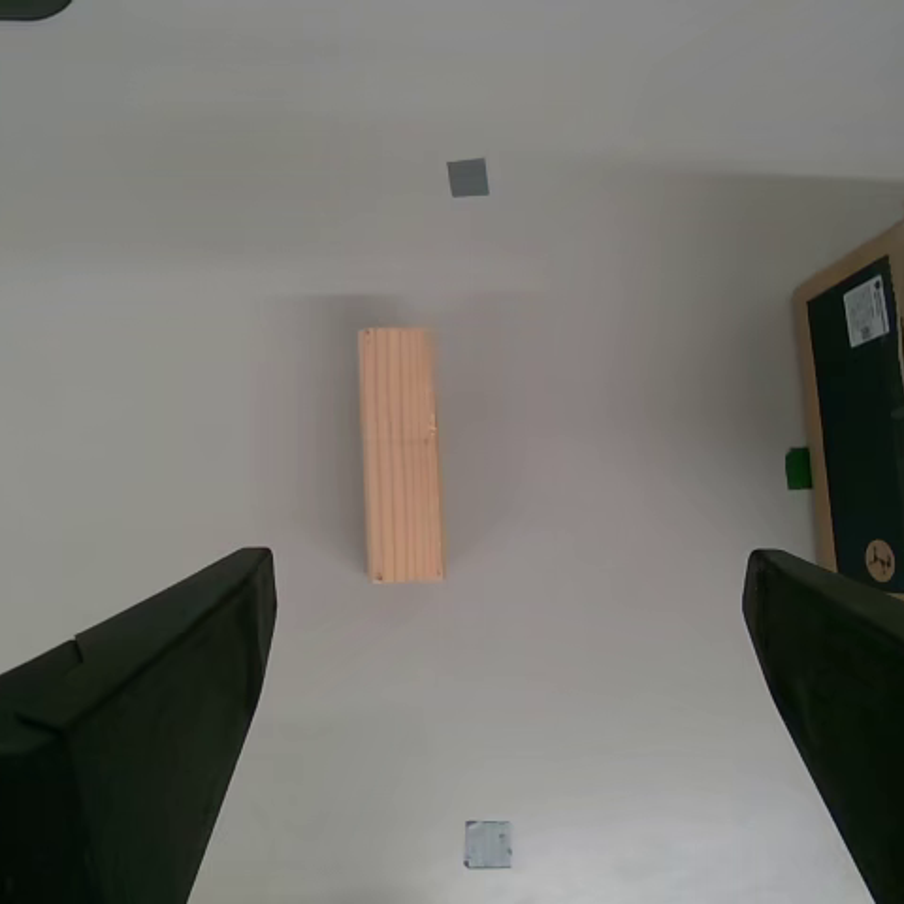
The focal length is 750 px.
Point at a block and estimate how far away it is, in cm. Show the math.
Position in the image: (405, 532)
Edges: (396, 327), (407, 581)
Size in pixels = sqrt((407 - 396)^2 + (581 - 327)^2) = 254 px
Real size: about 12.3 cm
Depth = focal length * real size / size in pixels = 750 * 12.3 / 254 = 36.3 cm
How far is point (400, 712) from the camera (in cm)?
40.1
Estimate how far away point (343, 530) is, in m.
0.410
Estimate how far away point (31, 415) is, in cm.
40.4
